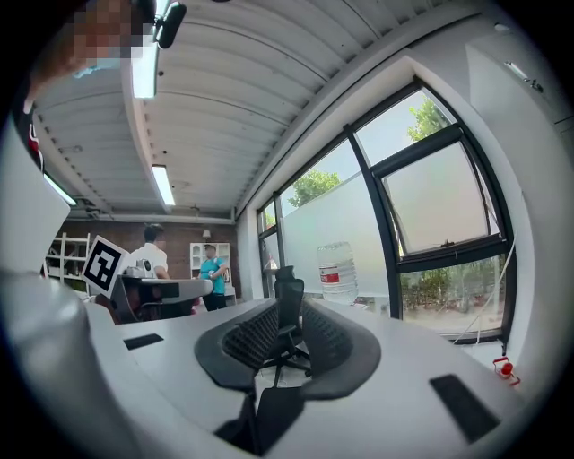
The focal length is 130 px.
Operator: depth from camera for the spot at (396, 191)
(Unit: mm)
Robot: 1078 mm
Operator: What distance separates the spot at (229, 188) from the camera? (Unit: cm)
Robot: 303.5 cm
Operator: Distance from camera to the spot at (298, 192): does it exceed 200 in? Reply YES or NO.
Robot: NO
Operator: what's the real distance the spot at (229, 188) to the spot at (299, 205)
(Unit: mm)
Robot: 1869 mm
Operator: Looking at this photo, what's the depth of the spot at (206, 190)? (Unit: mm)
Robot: 2906 mm
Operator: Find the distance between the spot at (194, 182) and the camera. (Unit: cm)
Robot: 251.6 cm
